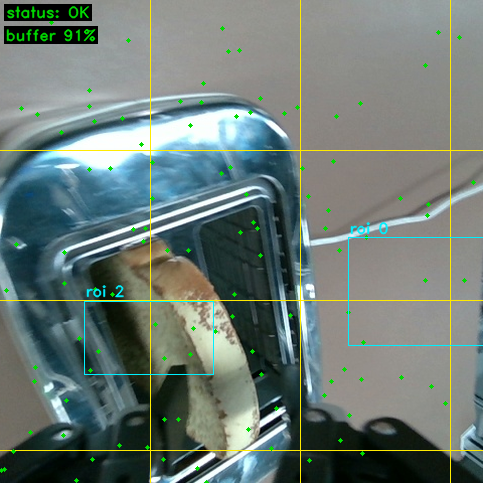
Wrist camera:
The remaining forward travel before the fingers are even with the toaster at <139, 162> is 0.008 metres.
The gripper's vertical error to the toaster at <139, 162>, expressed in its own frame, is 0.093 metres up.
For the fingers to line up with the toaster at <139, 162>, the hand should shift 0.040 metres left.
